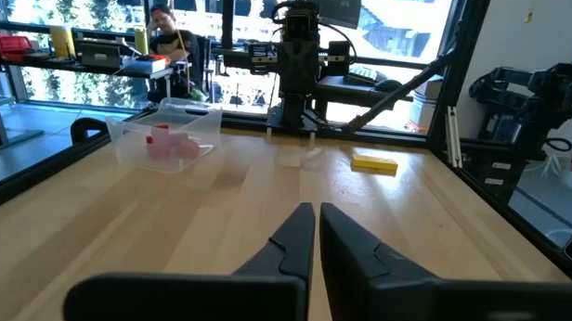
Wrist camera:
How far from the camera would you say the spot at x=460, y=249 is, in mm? 396 mm
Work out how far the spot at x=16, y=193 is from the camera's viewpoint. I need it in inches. 15.5 in
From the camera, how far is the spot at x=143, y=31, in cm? 220.0 cm
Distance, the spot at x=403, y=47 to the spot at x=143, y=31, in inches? 101.9 in
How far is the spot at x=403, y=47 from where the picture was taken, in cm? 327.5 cm
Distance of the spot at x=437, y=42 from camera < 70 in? No
